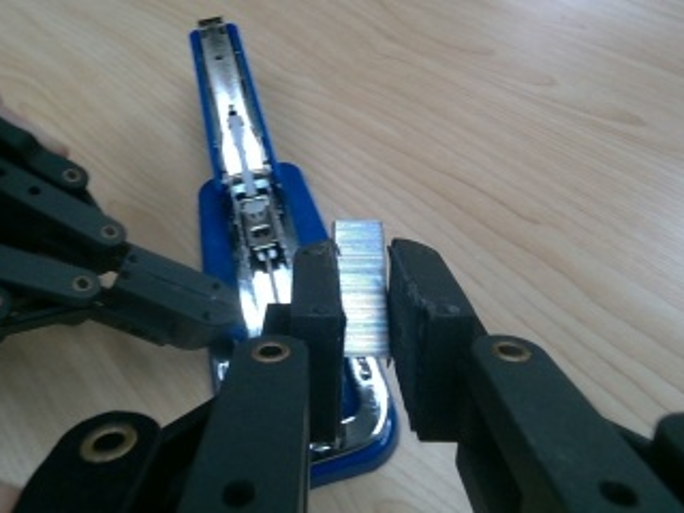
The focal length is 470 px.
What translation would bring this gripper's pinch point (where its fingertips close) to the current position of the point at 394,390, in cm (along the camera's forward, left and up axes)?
(5.2, -1.3, -4.1)

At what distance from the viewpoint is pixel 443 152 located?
232 mm

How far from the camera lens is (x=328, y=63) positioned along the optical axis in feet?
0.908

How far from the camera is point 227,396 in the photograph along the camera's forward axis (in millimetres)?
60

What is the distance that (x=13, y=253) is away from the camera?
11.9 cm

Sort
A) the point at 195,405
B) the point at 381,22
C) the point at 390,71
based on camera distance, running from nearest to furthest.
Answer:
the point at 195,405
the point at 390,71
the point at 381,22

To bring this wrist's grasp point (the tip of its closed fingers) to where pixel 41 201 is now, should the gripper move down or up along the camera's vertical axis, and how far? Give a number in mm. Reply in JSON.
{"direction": "up", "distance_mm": 22}

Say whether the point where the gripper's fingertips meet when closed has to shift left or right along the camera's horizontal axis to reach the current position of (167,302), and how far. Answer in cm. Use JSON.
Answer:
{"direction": "left", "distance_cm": 5.7}

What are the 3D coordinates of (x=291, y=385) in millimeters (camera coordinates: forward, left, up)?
(62, 7, -17)

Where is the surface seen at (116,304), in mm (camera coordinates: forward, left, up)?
(136, 67, -14)

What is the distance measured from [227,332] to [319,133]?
5.13 inches

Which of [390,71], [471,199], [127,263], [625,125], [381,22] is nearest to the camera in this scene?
[127,263]

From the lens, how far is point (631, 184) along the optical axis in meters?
0.217

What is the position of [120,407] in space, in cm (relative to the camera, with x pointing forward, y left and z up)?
(16.2, 7.9, -5.4)

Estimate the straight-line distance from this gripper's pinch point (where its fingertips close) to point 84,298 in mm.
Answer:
76

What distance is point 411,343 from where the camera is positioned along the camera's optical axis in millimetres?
78

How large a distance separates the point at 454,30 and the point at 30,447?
0.307 m

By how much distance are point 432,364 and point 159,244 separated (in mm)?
162

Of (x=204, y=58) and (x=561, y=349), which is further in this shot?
(x=204, y=58)

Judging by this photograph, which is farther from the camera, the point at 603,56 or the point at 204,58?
the point at 603,56

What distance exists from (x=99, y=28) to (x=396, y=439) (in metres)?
0.320

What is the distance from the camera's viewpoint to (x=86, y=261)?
0.140 metres

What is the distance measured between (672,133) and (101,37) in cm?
34.1

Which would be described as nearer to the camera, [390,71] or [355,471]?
[355,471]

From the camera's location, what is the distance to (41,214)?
130 millimetres

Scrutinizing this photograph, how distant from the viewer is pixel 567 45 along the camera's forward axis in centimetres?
28.2

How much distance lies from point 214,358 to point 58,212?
0.066 m
